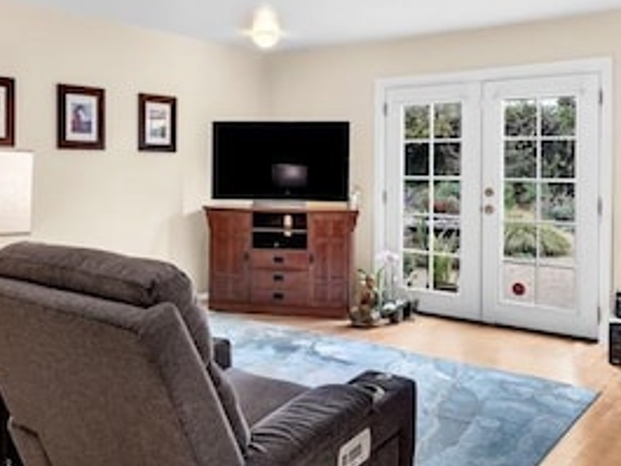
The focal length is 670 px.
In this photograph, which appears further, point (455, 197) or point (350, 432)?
point (455, 197)

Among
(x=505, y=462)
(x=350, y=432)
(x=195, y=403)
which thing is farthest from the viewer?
(x=505, y=462)

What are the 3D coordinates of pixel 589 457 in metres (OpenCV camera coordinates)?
(1.21, 0.96, 3.16)

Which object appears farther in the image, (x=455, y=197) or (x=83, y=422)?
(x=455, y=197)

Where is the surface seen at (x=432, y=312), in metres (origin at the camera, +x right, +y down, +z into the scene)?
(1.02, 0.64, 5.90)

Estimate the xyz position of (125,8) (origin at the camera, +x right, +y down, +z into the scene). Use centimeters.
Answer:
(-133, -162, 460)

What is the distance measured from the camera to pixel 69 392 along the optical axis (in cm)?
158

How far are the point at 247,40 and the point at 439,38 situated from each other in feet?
5.56

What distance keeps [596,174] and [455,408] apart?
226cm

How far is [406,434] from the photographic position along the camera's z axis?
81.6 inches

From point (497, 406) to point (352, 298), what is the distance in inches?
93.8

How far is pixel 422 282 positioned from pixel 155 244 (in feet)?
7.57

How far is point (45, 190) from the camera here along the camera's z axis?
4.73 metres

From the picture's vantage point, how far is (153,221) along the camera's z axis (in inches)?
220

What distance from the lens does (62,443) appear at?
1.74 meters

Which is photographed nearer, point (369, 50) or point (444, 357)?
point (444, 357)

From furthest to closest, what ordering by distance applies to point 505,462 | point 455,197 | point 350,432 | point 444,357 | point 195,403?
point 455,197
point 444,357
point 505,462
point 350,432
point 195,403

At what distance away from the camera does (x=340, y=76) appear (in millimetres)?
6136

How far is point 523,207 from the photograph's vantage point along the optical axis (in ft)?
17.5

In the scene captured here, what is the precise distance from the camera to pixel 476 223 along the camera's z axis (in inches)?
219

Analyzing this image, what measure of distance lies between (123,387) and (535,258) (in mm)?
4422

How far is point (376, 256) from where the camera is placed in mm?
6085

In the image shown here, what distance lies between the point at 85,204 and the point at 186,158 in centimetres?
111
